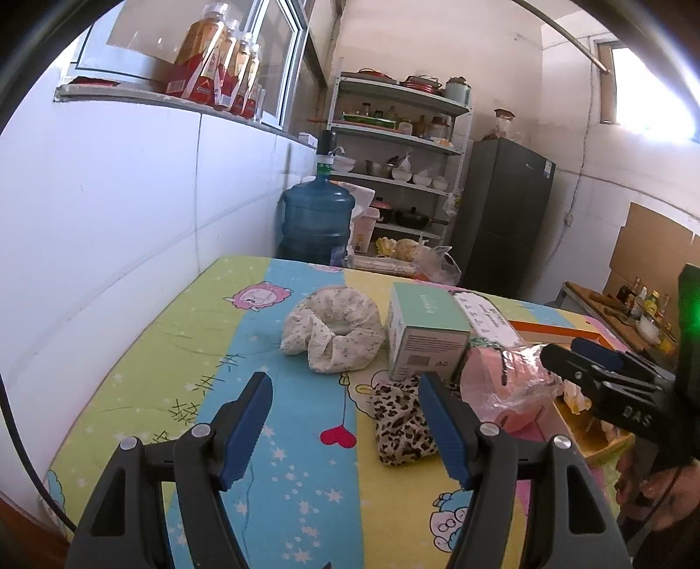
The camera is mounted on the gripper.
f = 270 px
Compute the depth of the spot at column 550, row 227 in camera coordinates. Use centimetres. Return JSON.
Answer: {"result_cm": 167.8}
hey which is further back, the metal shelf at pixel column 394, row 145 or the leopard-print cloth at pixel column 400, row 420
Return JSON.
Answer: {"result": "metal shelf"}
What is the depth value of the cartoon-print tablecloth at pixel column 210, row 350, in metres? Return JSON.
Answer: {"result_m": 0.248}
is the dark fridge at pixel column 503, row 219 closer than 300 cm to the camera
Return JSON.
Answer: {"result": true}
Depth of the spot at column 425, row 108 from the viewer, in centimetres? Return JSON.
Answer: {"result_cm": 169.7}
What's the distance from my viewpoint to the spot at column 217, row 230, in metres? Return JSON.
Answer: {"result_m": 0.442}
